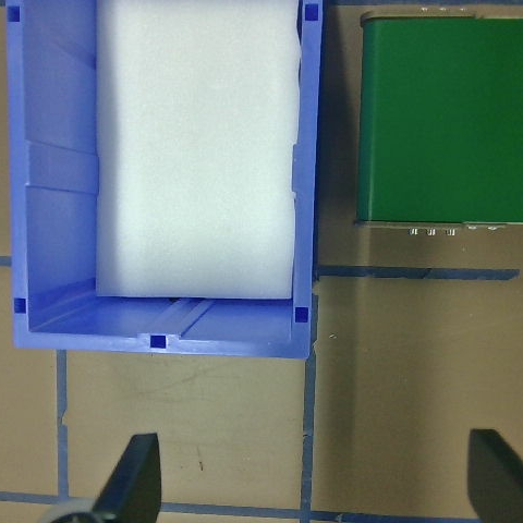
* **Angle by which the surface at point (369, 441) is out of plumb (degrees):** 90 degrees
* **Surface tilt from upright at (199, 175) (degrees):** 89 degrees
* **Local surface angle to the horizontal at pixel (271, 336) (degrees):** 85 degrees
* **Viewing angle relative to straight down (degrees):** 8 degrees
